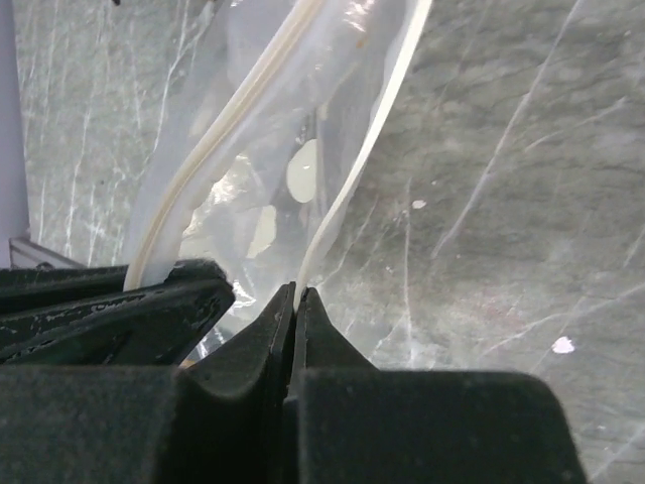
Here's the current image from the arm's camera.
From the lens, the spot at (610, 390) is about 21 cm away.
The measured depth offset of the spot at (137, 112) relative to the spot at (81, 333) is 30 cm.
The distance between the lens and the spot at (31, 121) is 57 cm.
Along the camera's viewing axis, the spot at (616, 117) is 20 cm out.
